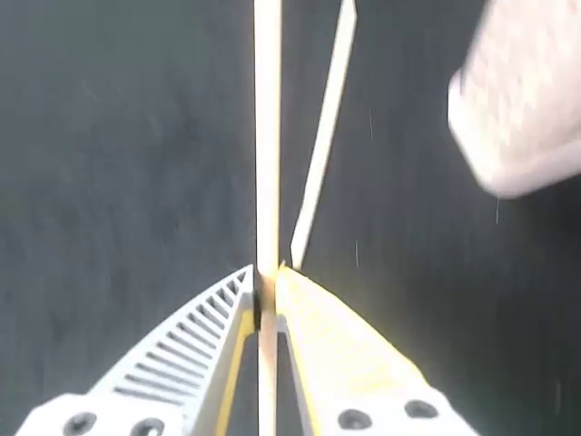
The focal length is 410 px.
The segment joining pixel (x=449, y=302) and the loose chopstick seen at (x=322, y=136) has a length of 13.1cm.
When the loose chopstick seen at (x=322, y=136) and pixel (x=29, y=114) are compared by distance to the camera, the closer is the loose chopstick seen at (x=322, y=136).
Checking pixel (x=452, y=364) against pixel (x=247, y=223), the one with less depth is pixel (x=452, y=364).
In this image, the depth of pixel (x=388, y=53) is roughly 29.1cm.
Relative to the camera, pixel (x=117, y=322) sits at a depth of 26.2cm.
